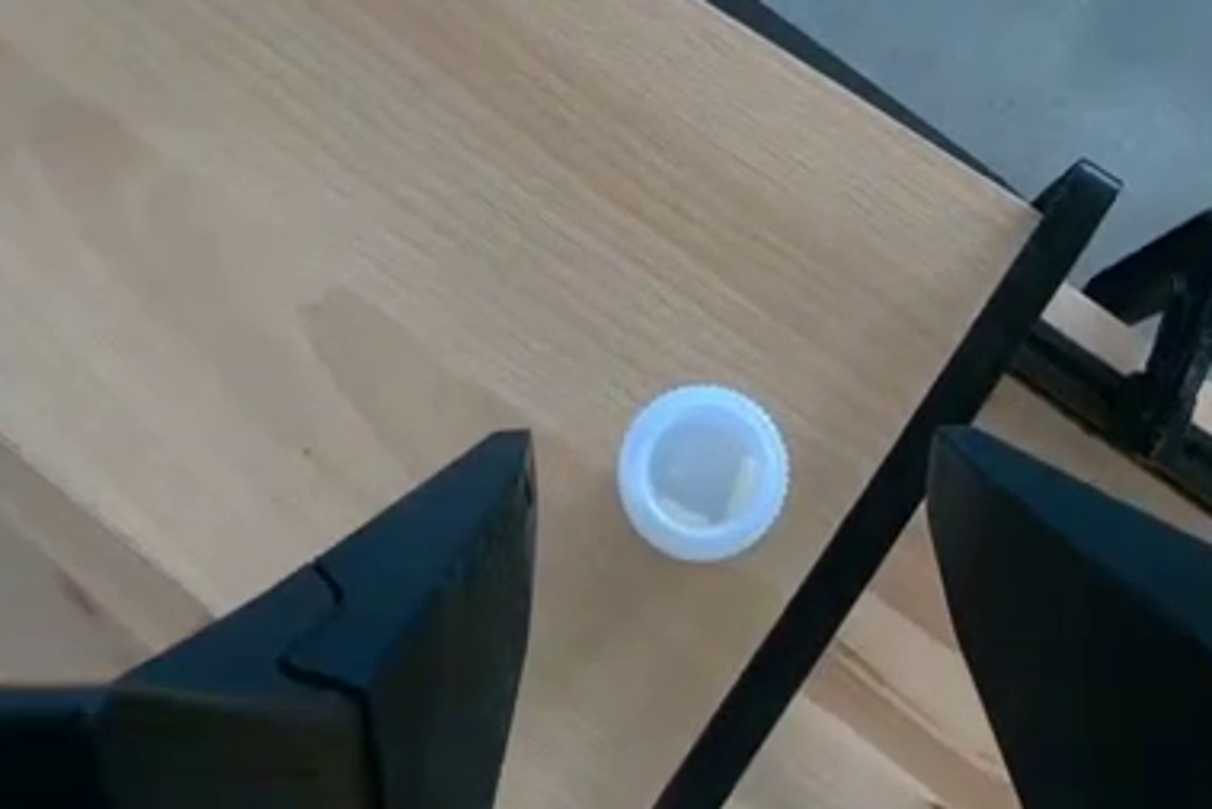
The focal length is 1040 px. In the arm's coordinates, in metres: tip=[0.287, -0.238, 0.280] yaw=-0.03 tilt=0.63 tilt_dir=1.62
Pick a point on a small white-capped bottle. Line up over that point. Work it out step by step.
Small white-capped bottle: pixel (701, 474)
Going straight down, the gripper lands at: (734, 516)
Gap right in the image: about -0.006 m
Gap up in the image: about 0.008 m
Image right, in the arm's axes = (cos(yaw), sin(yaw)) = (cos(-0.03), sin(-0.03)) = (1.000, -0.030)
Image up, in the arm's axes = (-sin(yaw), cos(yaw)) = (0.030, 1.000)
Move = gap right * image right + gap up * image up = -0.006 * (1.000, -0.030) + 0.008 * (0.030, 1.000) = (-0.006, 0.008) m
Target = tip + move = (0.287, -0.238) + (-0.006, 0.008) = (0.281, -0.230) m
Distance to move = sqrt((-0.006)^2 + 0.008^2) = 0.010 m
Lined up before moving (within 0.02 m)? 0.010 < 0.02, so yes
